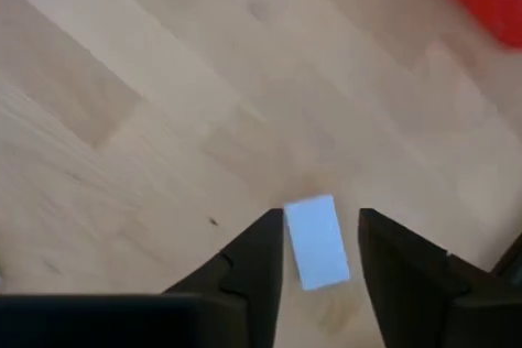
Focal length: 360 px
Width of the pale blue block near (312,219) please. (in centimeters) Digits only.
3.5
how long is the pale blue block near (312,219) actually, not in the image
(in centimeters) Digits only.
6.1
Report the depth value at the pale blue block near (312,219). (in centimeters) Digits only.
24.5
